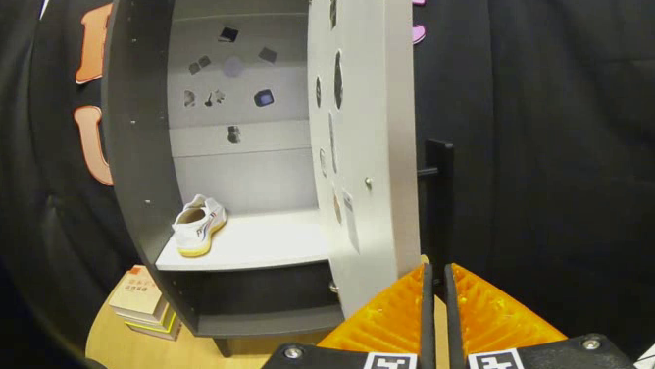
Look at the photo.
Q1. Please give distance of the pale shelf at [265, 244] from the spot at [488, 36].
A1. About 1039 mm

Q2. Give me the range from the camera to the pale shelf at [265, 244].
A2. About 600 mm

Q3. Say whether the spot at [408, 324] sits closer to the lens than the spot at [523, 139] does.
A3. Yes

